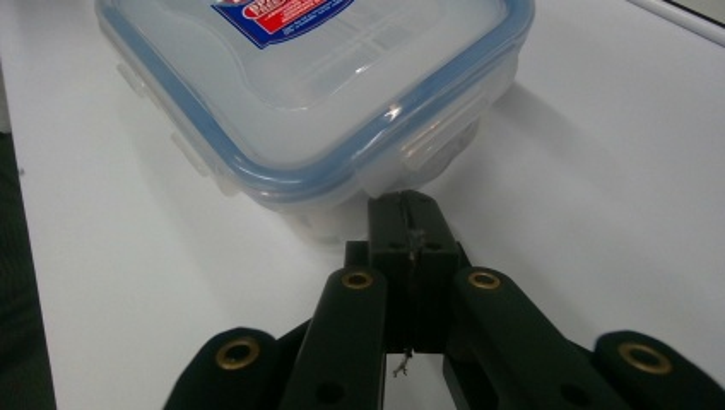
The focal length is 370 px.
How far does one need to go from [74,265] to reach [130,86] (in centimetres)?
8.8

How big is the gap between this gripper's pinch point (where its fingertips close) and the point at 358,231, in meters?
0.01

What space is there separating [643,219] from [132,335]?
0.16 metres

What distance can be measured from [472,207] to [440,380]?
54mm

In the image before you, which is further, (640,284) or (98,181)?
(98,181)

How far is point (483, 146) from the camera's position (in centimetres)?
13.5

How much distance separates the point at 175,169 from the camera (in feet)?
0.49

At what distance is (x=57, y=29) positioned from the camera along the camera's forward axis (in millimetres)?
213

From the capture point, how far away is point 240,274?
123 mm

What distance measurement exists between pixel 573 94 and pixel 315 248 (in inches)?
4.42

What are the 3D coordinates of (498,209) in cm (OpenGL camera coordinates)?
(4.5, -0.2, -12.2)

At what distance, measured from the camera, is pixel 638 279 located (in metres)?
0.10

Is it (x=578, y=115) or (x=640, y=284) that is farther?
(x=578, y=115)

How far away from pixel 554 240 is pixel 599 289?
0.02 m

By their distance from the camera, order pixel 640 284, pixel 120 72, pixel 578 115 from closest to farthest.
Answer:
pixel 640 284
pixel 578 115
pixel 120 72

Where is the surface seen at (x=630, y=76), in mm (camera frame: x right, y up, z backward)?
(102, 49, -141)

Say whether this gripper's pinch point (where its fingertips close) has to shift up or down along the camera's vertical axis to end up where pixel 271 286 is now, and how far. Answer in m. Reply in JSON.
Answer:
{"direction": "down", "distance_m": 0.020}

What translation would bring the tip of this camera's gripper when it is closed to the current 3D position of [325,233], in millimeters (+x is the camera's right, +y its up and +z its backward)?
(-21, -3, -8)

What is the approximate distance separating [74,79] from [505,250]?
0.718 feet

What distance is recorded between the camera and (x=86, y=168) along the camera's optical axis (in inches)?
6.15

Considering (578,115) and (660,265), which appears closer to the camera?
(660,265)

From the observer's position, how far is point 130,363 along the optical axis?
113 mm

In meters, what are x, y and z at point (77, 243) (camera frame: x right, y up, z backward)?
(-0.106, -0.015, -0.138)

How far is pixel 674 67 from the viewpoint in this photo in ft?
0.46

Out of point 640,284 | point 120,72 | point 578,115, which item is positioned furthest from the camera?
point 120,72

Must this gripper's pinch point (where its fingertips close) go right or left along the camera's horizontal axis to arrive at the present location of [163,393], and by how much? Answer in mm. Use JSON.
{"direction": "left", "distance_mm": 67}

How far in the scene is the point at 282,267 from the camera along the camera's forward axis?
122 mm
